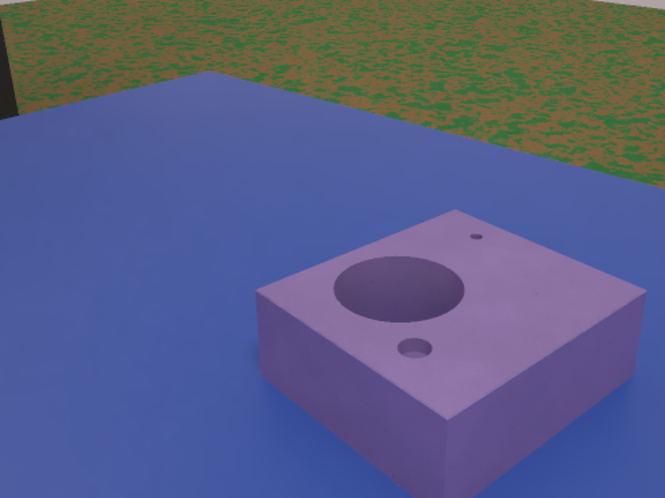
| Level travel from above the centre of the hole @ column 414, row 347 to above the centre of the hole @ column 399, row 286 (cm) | 3.7 |
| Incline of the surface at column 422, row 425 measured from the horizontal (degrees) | 90 |
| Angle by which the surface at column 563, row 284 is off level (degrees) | 0 |
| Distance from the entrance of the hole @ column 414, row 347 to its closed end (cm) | 0.5 |
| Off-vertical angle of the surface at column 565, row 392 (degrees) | 0 |
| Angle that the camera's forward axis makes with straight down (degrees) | 63 |
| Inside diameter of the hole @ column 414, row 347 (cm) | 1.1 |
